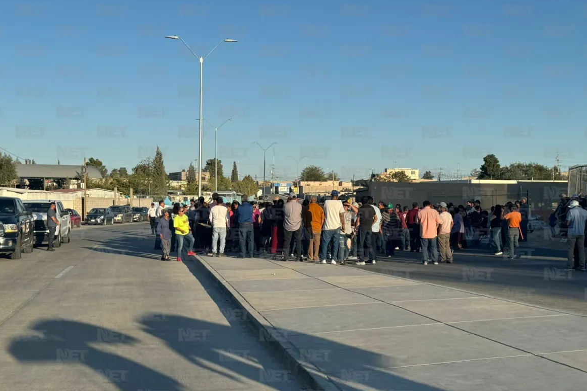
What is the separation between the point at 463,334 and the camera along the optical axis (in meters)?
7.75

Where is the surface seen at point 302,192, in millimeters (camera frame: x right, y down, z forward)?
(1038, -333, 69306)

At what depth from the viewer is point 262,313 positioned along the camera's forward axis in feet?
31.3

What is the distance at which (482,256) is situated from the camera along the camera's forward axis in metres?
20.3

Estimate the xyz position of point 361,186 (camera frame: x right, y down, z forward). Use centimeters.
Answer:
(457, -61, 4202)

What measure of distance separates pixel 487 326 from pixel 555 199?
4218 centimetres

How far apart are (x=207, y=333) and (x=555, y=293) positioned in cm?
664

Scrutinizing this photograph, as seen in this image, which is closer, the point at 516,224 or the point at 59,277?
the point at 59,277

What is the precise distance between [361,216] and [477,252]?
7.05 m

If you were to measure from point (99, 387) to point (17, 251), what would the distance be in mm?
14658

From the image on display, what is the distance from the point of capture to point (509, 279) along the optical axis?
45.5ft

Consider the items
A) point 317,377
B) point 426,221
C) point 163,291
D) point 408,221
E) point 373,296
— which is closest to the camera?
point 317,377

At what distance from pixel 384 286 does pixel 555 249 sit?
39.5ft

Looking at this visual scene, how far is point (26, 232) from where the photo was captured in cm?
2070

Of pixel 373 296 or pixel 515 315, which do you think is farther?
pixel 373 296

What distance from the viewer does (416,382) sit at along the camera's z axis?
5.89 metres

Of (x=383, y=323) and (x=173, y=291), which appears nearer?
(x=383, y=323)

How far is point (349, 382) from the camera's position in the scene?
236 inches

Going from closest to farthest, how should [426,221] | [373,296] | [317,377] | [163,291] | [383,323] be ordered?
[317,377] → [383,323] → [373,296] → [163,291] → [426,221]

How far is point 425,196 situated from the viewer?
149ft

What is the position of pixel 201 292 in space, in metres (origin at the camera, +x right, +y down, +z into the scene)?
(-1.88, 1.99, 12.87)

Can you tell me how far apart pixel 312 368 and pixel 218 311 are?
4.48 metres

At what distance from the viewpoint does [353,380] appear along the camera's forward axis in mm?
6028
